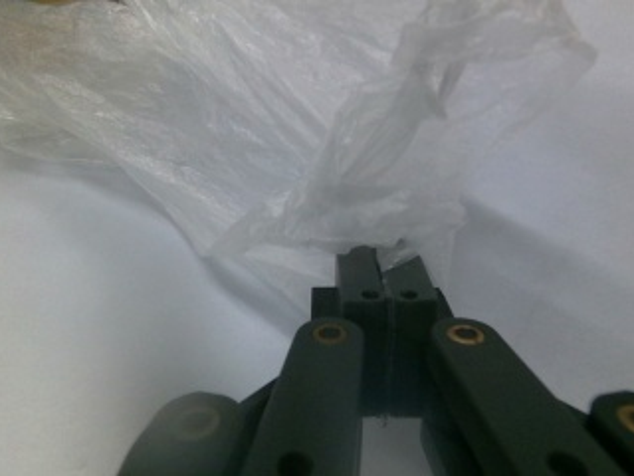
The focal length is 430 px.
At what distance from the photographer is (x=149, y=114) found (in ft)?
0.535

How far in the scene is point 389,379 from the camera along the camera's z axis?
0.080 meters

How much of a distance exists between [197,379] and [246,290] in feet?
0.093

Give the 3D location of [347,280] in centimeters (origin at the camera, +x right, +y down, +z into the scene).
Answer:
(0.6, 0.9, 8.7)

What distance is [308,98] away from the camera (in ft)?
0.484

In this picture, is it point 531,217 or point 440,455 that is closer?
point 440,455

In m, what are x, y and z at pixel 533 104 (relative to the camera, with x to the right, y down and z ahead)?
(0.059, -0.036, 0.114)

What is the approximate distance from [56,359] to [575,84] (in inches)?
6.40

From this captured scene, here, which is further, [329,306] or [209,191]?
[209,191]

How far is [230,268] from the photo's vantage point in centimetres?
11.5

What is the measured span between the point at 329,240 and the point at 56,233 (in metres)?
0.090

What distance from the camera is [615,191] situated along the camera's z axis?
11.2 centimetres

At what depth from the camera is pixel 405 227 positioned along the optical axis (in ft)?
0.352

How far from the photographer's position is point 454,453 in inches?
2.50

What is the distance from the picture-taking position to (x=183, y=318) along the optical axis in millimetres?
102

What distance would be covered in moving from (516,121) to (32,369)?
0.488 ft

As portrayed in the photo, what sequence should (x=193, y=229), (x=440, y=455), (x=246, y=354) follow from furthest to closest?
(x=193, y=229) > (x=246, y=354) > (x=440, y=455)

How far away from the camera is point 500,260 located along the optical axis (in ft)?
0.366

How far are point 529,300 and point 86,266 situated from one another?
0.413 feet

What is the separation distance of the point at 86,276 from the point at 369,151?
95 mm

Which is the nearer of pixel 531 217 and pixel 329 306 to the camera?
pixel 329 306

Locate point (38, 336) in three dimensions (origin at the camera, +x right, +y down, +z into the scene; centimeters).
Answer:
(-8.1, 2.9, 12.7)

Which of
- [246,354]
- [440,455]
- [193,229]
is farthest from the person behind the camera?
[193,229]
